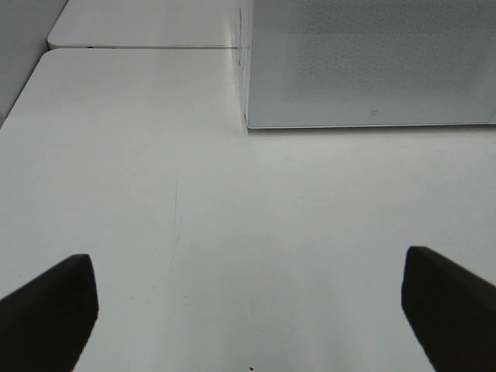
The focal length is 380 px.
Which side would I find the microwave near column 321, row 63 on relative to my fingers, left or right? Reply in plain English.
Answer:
Going by the photo, right.
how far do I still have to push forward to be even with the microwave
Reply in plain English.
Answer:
It's 385 millimetres.
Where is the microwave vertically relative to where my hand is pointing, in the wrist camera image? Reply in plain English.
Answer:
A correction of 26 millimetres up.
